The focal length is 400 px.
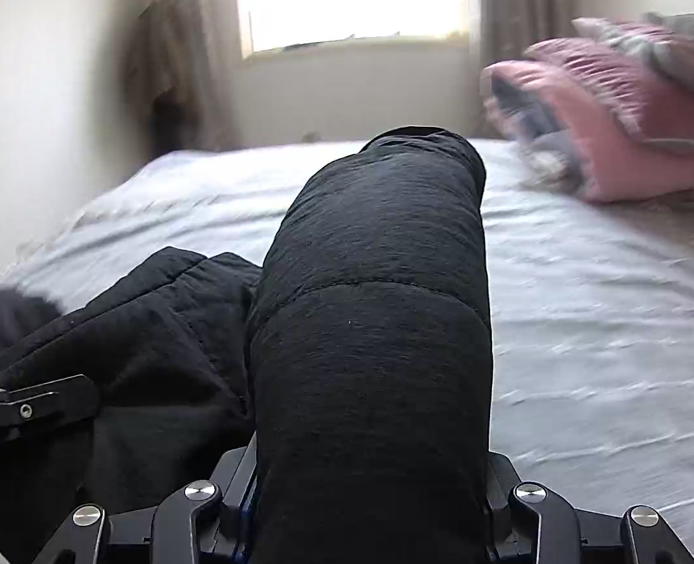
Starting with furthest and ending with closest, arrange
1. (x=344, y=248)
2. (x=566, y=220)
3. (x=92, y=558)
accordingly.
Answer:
1. (x=566, y=220)
2. (x=344, y=248)
3. (x=92, y=558)

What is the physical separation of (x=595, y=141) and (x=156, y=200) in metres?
0.947

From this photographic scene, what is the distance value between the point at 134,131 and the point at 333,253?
6.943 feet

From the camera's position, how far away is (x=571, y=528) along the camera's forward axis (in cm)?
5.6

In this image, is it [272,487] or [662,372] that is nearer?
[272,487]

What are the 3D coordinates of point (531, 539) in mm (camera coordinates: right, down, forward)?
(37, 51, 61)

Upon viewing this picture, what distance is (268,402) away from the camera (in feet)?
0.312

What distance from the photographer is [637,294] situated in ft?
1.304

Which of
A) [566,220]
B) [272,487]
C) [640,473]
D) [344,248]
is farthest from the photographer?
[566,220]

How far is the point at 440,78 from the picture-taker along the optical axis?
1899 millimetres

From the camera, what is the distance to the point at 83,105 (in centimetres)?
138.0

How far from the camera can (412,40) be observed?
5.976 feet

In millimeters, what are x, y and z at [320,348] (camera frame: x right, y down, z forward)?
(-6, 16, 94)

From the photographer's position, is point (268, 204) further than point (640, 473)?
Yes

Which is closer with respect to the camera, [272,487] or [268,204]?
[272,487]

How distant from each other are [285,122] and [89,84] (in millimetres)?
1074

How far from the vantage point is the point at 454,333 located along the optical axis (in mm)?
94

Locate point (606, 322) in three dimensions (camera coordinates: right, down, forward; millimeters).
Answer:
(278, 39, 360)

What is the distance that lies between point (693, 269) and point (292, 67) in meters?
2.020

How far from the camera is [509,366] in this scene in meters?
0.322

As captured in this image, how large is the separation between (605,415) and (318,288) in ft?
0.912

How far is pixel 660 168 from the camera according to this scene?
0.608 meters

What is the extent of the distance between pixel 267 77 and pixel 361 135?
61.5 centimetres
